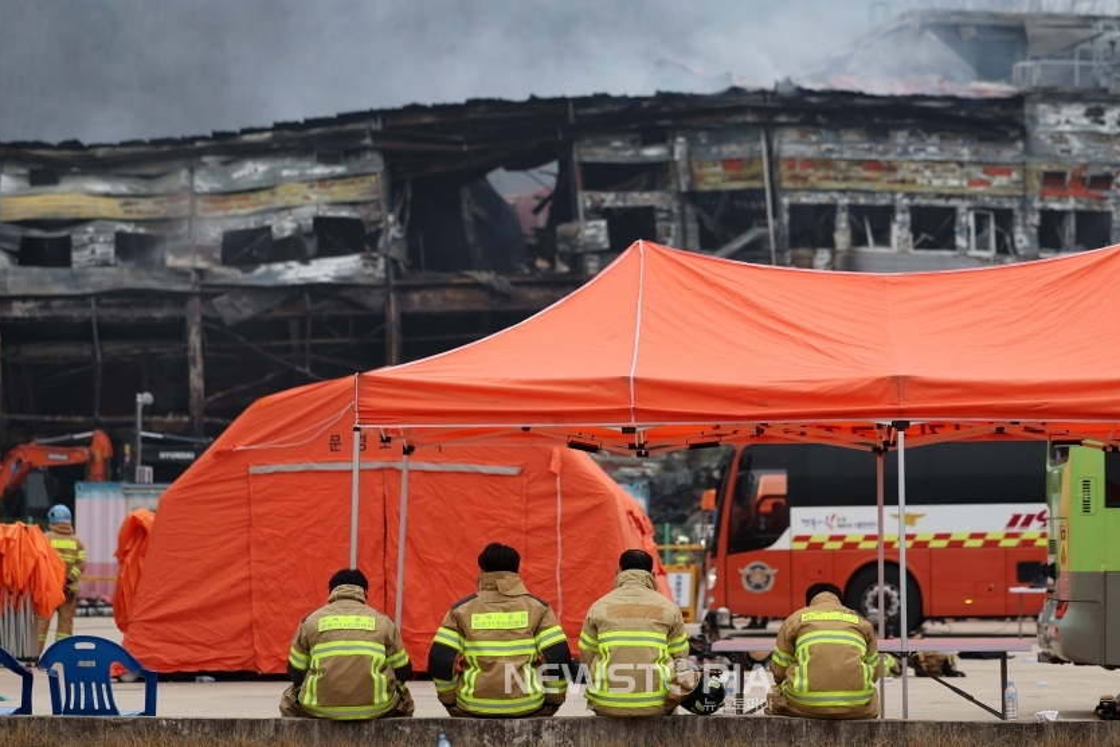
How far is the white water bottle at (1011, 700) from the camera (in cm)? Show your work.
Opposite edges: (1011, 680), (1011, 720)
Real span ≈ 24.5 cm
Apparent span = 720 − 680 = 40 px
Focal length ≈ 3180 px
Distance = focal length × real span / apparent span = 3180 × 24.5 / 40 = 1947.8 cm
